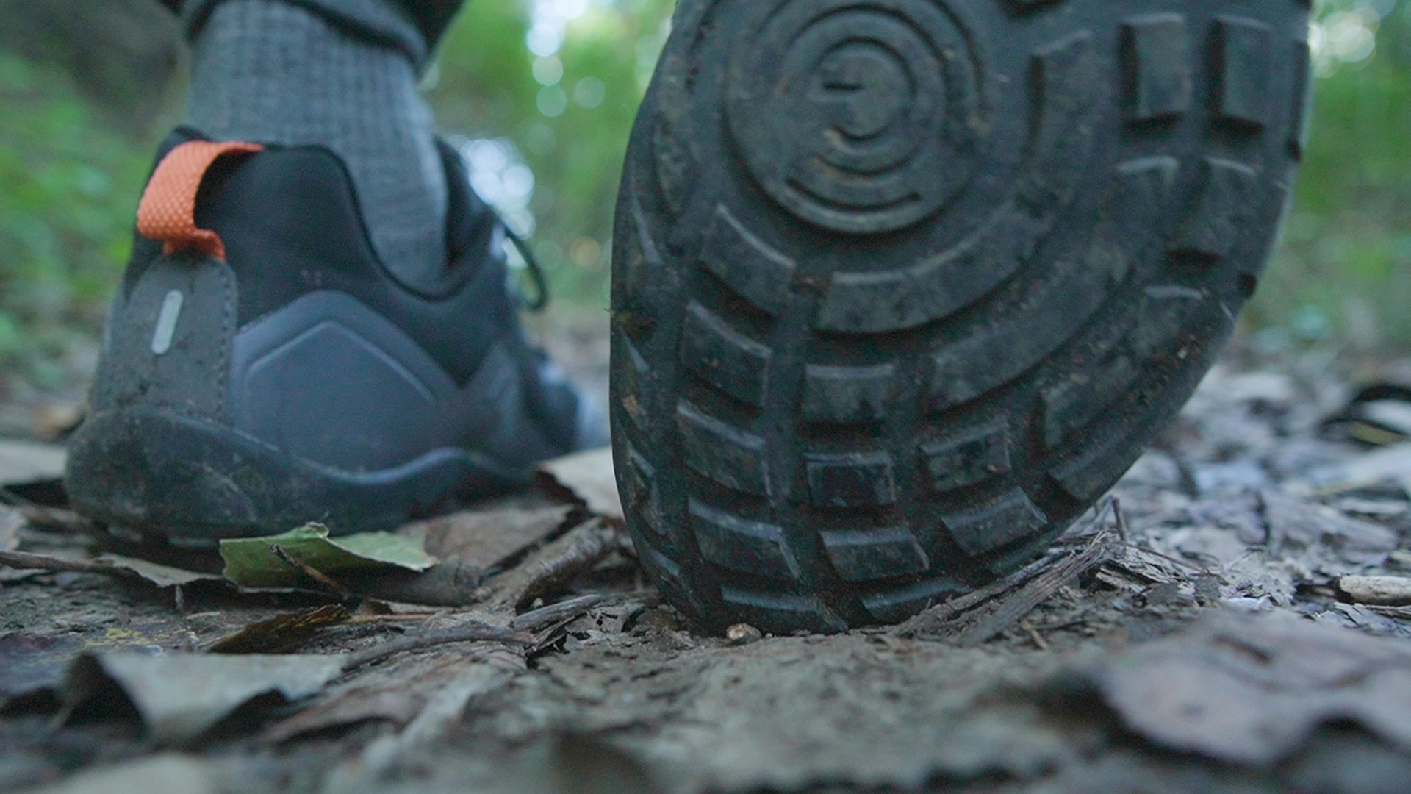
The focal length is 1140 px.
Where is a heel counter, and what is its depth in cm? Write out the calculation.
Location: (171, 341)
Endpoints: (141, 406), (209, 257)
Apparent span = sqrt((209 - 141)^2 + (406 - 257)^2) = 164 px
Physical span ≈ 3.7 cm
Depth = focal length * physical span / apparent span = 1140 * 3.7 / 164 = 25.7 cm
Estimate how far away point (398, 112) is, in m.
0.328
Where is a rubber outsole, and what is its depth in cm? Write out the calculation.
Location: (247, 482)
Endpoints: (70, 469), (522, 482)
Apparent span = sqrt((522 - 70)^2 + (482 - 469)^2) = 452 px
Physical span ≈ 10.3 cm
Depth = focal length * physical span / apparent span = 1140 * 10.3 / 452 = 26.0 cm
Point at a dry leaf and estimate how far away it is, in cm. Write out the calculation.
Location: (195, 685)
Endpoints: (65, 691), (342, 671)
Apparent span = sqrt((342 - 65)^2 + (691 - 671)^2) = 278 px
Physical span ≈ 4.2 cm
Depth = focal length * physical span / apparent span = 1140 * 4.2 / 278 = 17.2 cm
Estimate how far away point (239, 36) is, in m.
0.298
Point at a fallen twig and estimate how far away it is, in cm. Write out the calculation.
Location: (1026, 579)
Endpoints: (902, 636), (1116, 534)
Apparent span = sqrt((1116 - 902)^2 + (636 - 534)^2) = 237 px
Physical span ≈ 4.4 cm
Depth = focal length * physical span / apparent span = 1140 * 4.4 / 237 = 21.2 cm
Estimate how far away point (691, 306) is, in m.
0.197
